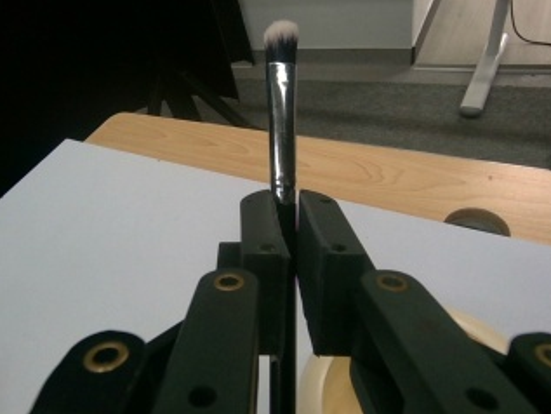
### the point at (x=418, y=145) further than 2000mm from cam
no

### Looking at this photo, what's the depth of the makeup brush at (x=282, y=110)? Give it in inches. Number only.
4.0

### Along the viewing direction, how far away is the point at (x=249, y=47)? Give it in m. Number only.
1.827

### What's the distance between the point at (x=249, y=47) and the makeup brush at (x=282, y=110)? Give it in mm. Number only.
1884

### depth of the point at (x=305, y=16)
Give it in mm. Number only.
1629

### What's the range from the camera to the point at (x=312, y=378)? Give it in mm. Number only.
164

